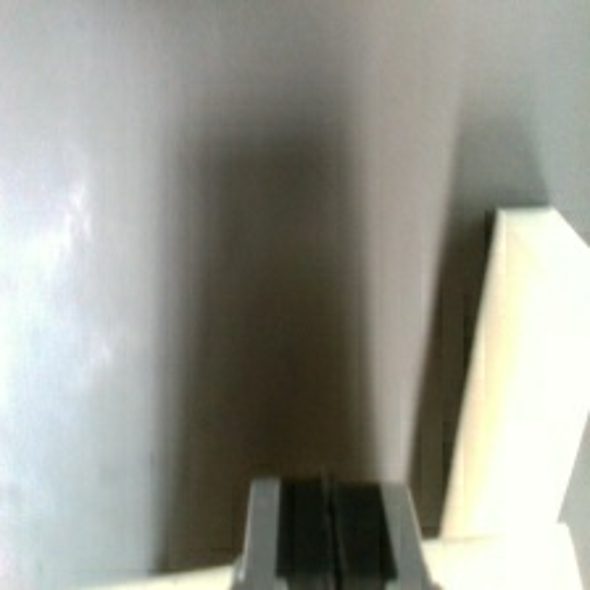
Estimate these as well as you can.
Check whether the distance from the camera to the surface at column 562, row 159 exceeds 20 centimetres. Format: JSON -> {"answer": false}
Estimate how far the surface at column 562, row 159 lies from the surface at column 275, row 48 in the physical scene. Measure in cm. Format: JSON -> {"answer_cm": 9}
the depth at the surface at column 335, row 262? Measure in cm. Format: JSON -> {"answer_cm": 13}
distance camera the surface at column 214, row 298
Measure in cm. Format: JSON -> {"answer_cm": 13}
